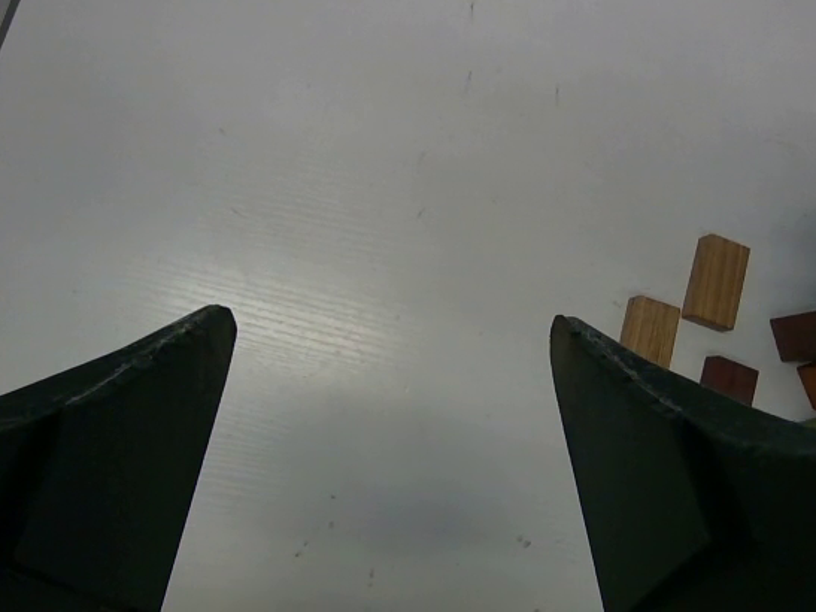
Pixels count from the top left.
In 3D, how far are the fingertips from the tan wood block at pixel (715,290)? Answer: 31.2 centimetres
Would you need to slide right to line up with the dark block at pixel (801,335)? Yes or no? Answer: yes
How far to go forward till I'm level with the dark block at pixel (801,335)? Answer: 12.6 centimetres
